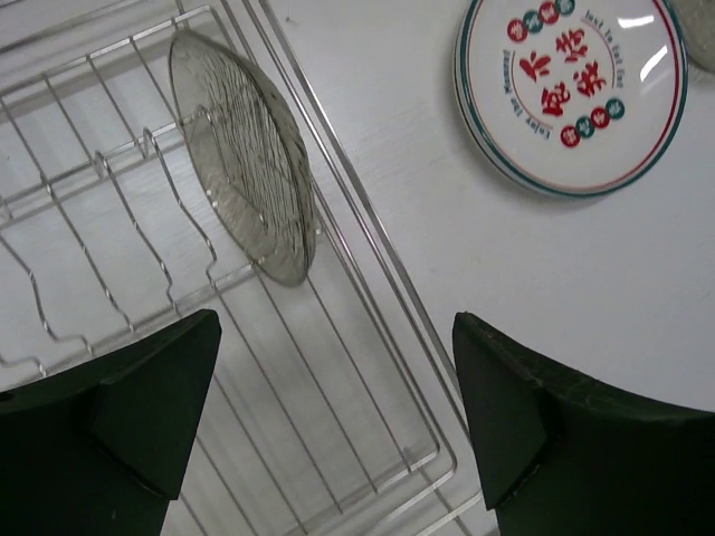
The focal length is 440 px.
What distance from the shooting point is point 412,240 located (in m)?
0.353

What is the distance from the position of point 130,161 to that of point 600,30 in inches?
15.22

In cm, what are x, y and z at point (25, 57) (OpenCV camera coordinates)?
(-22.0, -14.6, 29.5)

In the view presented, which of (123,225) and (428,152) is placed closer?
(123,225)

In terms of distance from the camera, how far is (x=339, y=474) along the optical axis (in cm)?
34.5

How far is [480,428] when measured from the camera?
4.49 inches

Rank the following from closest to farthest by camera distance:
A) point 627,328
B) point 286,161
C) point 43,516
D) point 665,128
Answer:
point 43,516
point 286,161
point 665,128
point 627,328

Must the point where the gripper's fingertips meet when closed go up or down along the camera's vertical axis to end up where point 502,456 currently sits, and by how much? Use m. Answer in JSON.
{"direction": "down", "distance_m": 0.025}

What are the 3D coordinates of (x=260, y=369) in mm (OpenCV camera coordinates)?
(-66, 73, 330)

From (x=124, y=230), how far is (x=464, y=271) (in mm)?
262

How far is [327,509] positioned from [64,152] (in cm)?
32.8

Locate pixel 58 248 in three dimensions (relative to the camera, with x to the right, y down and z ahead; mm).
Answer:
(-202, -17, 303)

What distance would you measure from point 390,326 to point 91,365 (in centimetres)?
27.3

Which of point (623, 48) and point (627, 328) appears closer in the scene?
point (623, 48)

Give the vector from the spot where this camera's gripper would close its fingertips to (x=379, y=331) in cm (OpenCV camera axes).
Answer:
(2.9, 3.0, 19.9)

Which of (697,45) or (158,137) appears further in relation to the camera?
(697,45)

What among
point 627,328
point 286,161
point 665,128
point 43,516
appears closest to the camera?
point 43,516

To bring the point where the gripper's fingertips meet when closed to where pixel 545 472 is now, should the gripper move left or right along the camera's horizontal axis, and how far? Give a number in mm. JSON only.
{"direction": "right", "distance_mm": 40}

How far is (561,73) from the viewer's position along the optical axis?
0.354 meters

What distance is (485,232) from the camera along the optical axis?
364 mm

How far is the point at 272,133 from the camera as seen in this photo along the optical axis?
19.2 centimetres

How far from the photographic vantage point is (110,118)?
30.6 cm

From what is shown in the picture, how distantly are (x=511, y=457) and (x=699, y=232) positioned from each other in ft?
1.424

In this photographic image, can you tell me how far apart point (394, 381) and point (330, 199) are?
0.154m

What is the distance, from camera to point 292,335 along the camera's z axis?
1.095 feet

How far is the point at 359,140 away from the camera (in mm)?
342

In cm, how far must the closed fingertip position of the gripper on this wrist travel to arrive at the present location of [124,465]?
7.6
